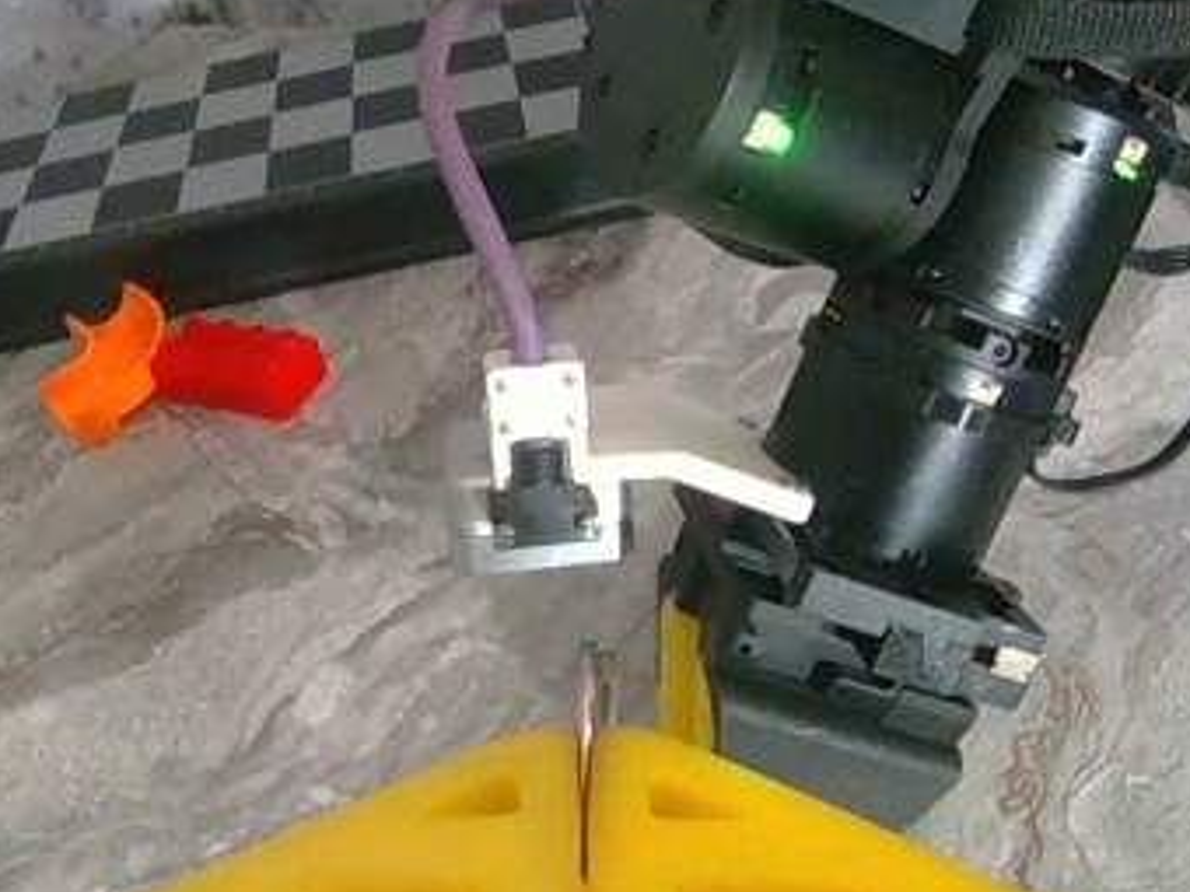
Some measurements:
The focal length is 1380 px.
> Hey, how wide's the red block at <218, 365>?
~3.7 centimeters
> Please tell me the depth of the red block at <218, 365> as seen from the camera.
~54.4 centimeters
